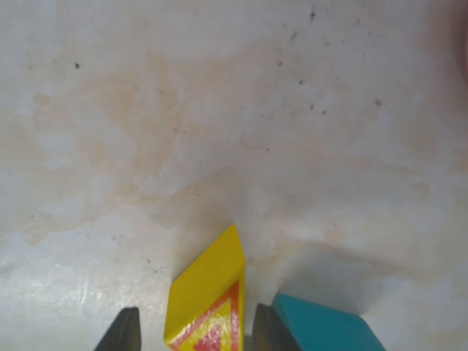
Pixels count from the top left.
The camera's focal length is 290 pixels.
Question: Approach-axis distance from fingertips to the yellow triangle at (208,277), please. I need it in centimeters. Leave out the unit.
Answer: 1.4

